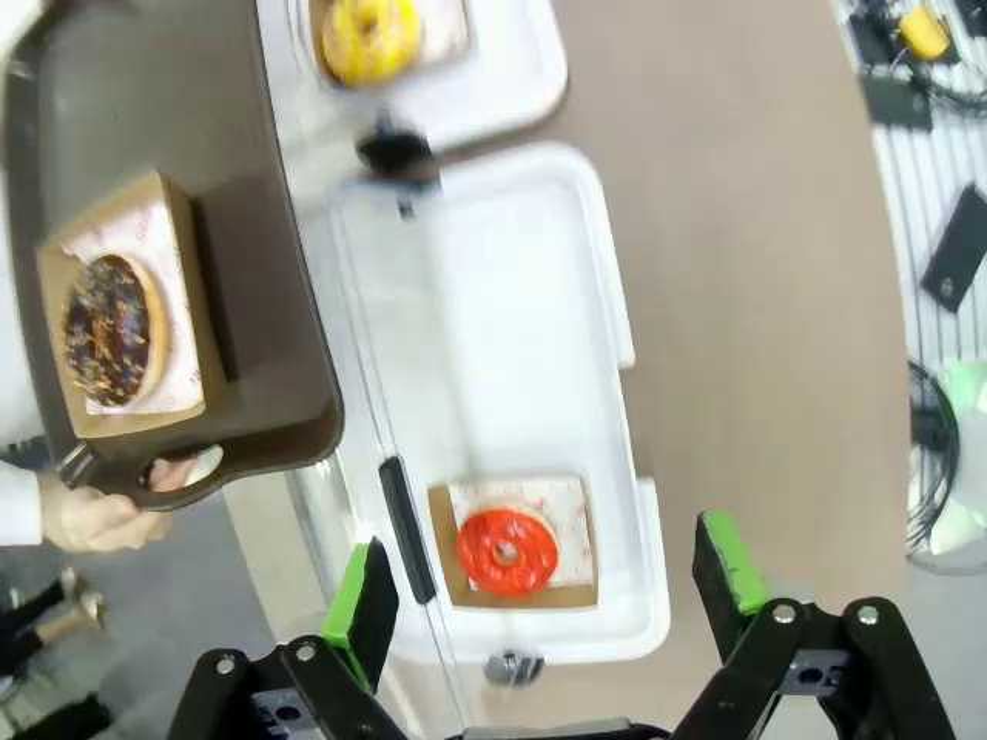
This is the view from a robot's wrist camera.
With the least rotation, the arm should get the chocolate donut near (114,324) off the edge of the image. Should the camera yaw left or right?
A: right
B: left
A
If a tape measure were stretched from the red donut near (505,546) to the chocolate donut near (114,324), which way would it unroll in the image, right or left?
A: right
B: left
B
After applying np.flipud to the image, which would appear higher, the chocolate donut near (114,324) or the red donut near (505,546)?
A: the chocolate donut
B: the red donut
B
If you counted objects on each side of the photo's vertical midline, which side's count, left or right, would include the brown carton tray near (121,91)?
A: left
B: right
A
